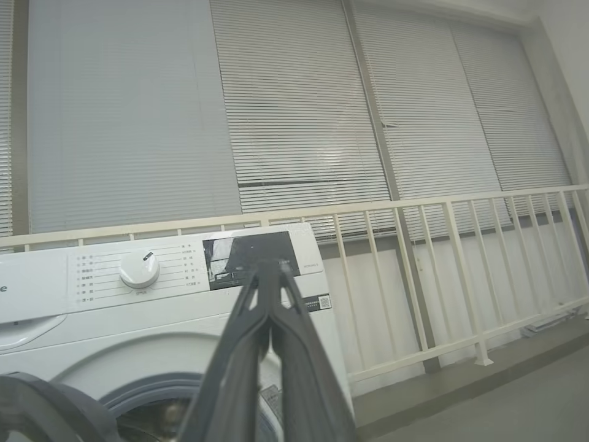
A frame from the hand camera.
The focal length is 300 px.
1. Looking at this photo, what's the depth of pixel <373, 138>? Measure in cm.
149.3 centimetres
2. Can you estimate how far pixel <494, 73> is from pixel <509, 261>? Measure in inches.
43.7 inches
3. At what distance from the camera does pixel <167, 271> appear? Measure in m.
0.436 metres
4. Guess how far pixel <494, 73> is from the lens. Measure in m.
1.796 metres
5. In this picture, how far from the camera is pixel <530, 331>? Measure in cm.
154.9 centimetres
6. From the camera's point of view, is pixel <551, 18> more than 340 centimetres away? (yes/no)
No
